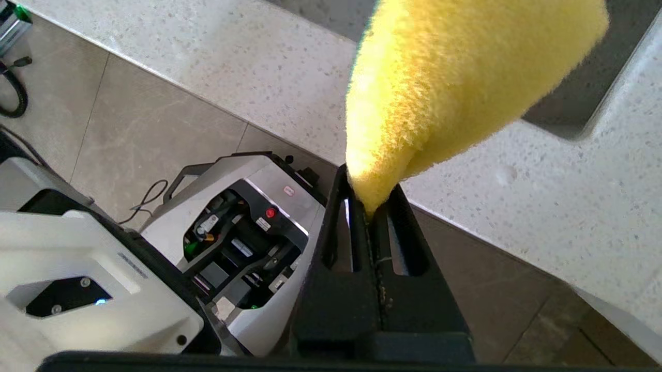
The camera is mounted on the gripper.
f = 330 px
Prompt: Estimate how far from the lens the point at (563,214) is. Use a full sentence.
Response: The distance from the camera to the point at (563,214) comes out to 0.280 m.

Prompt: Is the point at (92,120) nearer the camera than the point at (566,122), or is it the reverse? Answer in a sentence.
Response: Checking the point at (92,120) against the point at (566,122), the one with less depth is the point at (566,122).

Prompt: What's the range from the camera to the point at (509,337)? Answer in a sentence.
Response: Seen from the camera, the point at (509,337) lies at a depth of 1.202 m.

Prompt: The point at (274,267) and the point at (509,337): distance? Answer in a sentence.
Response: The distance separating the point at (274,267) and the point at (509,337) is roughly 0.889 m.

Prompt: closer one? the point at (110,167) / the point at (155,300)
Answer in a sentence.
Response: Comparing the point at (110,167) and the point at (155,300), the smaller distance from the camera belongs to the point at (155,300).

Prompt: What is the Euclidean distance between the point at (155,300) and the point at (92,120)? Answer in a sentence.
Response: distance from the point at (155,300) to the point at (92,120) is roughly 1.424 m

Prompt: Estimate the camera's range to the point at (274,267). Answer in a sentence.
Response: The camera is separated from the point at (274,267) by 1.164 m.

